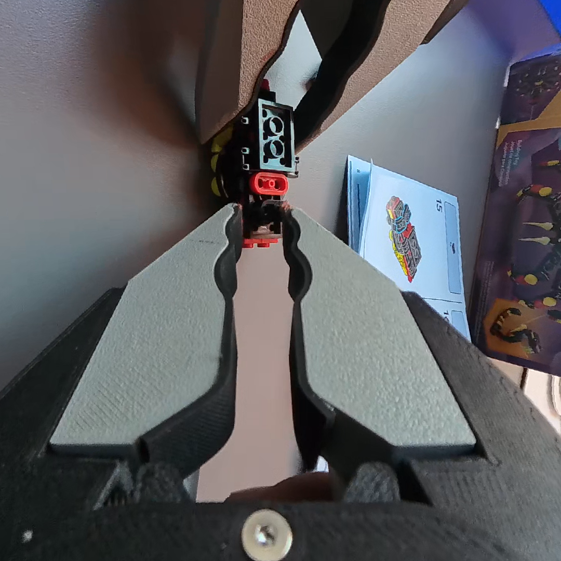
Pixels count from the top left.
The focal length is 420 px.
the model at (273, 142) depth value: 0.146m
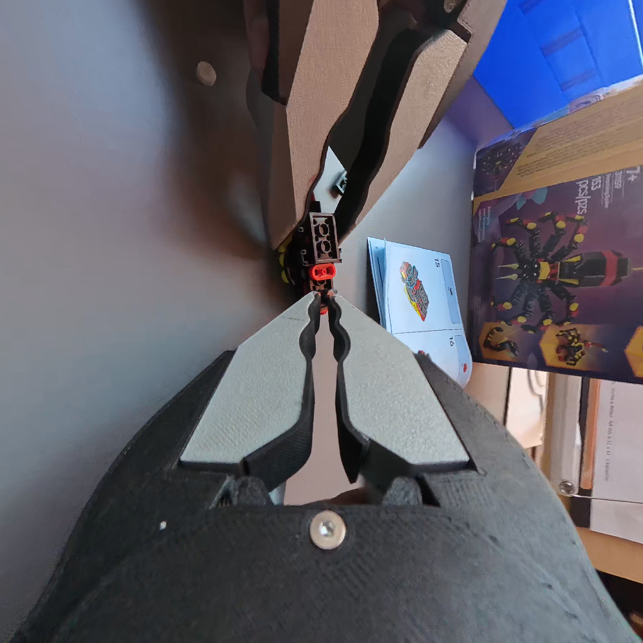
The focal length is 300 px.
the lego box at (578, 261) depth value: 0.218m
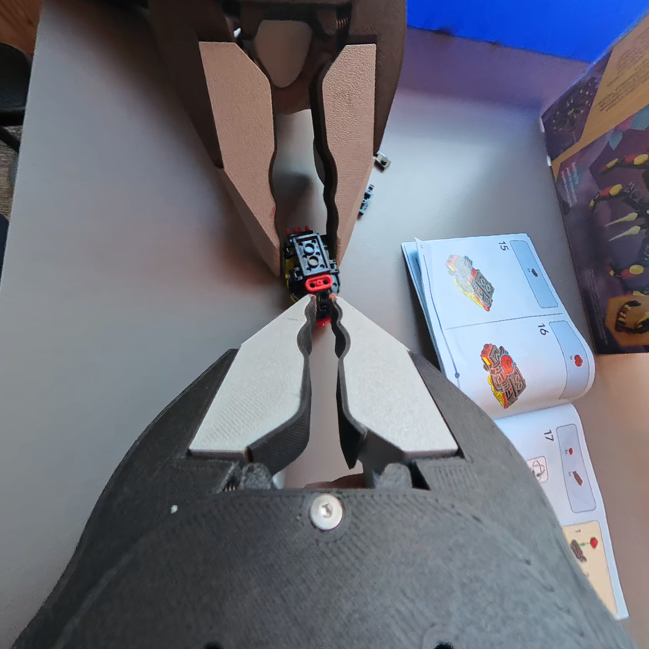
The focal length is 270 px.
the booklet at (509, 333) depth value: 0.171m
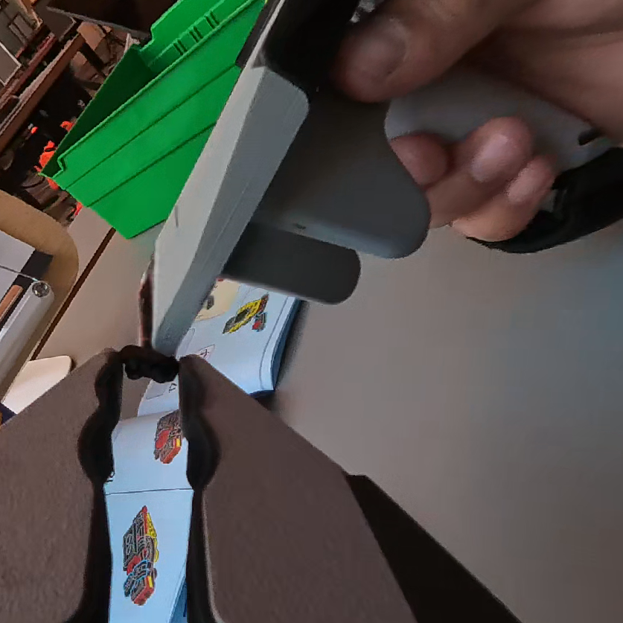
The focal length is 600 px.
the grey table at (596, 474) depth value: 0.189m
